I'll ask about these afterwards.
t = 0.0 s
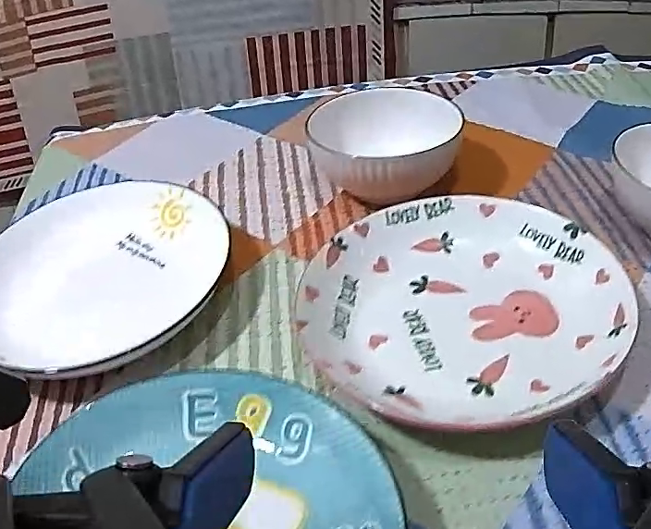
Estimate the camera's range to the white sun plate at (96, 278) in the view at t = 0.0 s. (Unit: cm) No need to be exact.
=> 48 cm
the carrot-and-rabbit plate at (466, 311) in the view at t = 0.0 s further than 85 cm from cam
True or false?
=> false
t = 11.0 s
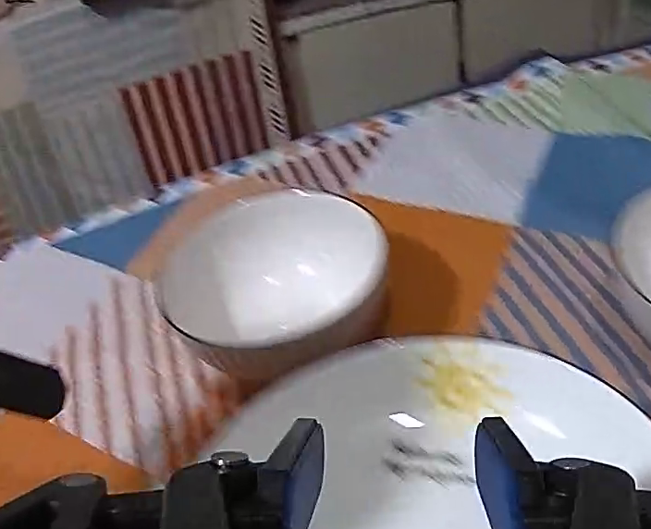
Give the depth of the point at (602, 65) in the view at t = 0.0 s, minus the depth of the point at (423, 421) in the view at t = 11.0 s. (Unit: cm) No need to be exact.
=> 39 cm
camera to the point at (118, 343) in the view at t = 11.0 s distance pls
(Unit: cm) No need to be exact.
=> 41 cm
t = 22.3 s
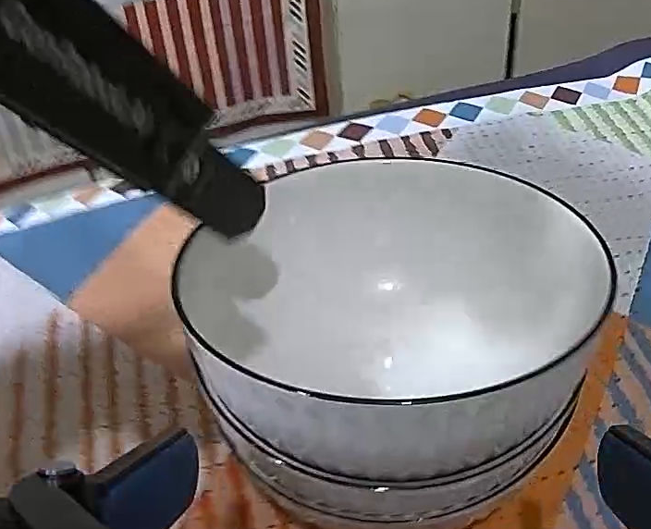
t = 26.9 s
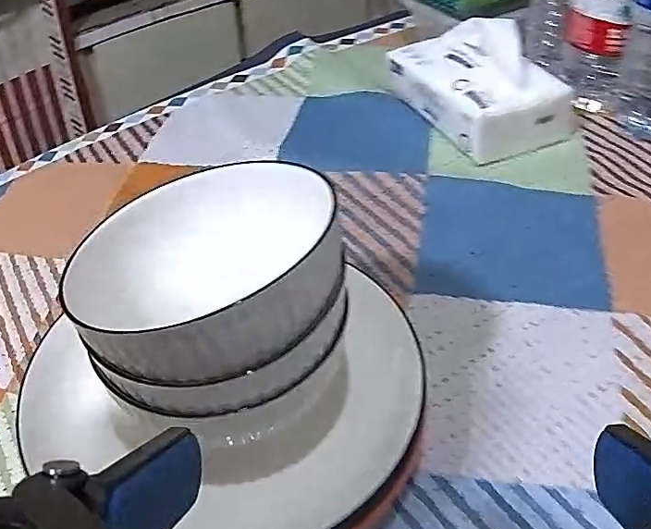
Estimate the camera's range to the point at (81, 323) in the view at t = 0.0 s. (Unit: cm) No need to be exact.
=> 44 cm
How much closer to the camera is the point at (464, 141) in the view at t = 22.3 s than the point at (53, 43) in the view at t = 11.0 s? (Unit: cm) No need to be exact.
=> 69 cm
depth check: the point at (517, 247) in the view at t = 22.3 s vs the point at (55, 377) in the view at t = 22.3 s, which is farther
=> the point at (55, 377) in the view at t = 22.3 s
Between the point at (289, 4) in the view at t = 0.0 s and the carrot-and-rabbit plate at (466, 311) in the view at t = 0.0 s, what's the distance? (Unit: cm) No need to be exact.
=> 107 cm
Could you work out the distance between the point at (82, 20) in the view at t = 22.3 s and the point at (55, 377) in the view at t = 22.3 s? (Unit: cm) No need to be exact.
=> 23 cm
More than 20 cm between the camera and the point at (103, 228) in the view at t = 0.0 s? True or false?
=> true
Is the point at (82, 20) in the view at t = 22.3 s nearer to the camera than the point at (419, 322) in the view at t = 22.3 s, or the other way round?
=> the point at (82, 20) in the view at t = 22.3 s
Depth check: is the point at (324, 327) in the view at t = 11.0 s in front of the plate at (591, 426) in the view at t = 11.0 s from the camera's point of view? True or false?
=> false
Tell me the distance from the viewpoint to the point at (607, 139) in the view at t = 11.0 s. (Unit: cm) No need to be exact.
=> 47 cm
